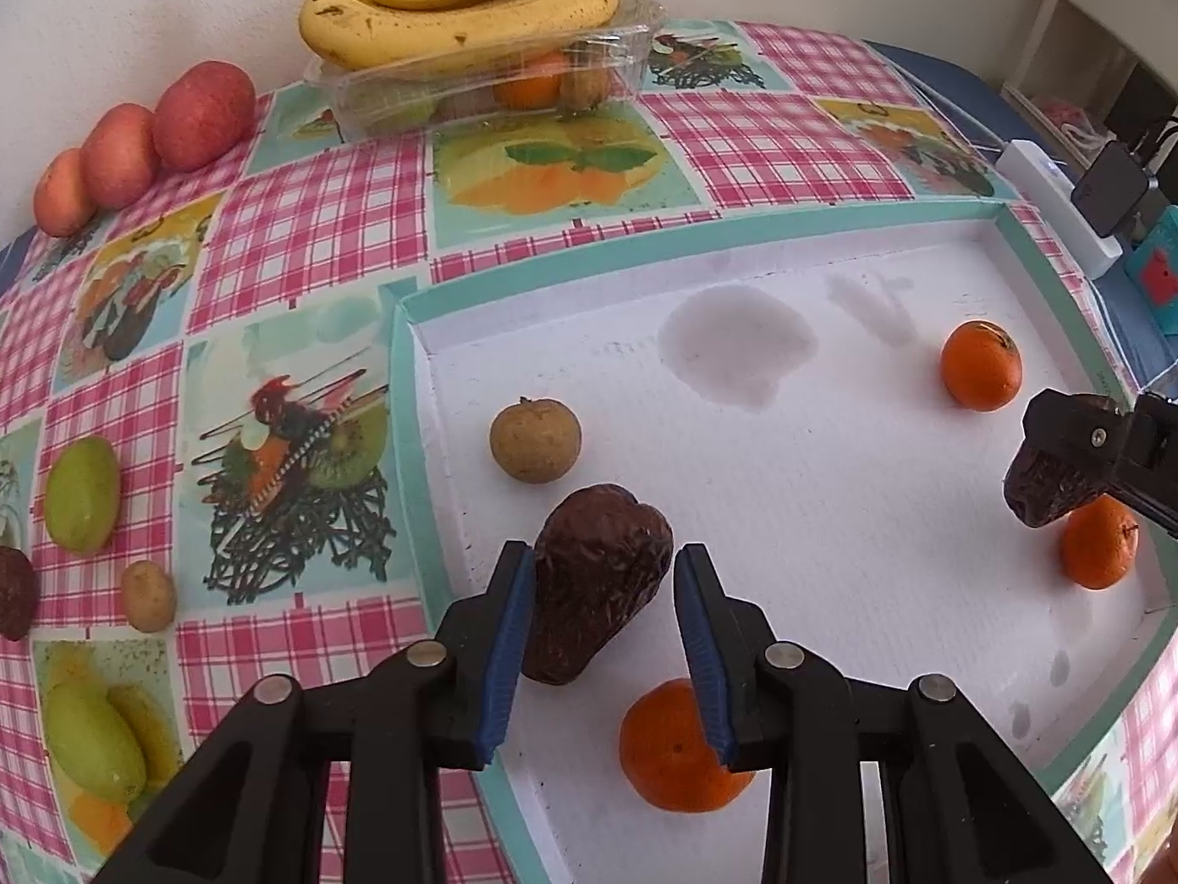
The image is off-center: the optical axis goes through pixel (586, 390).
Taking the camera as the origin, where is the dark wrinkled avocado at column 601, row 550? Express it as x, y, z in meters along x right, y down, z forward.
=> (0.001, 0.030, 0.115)
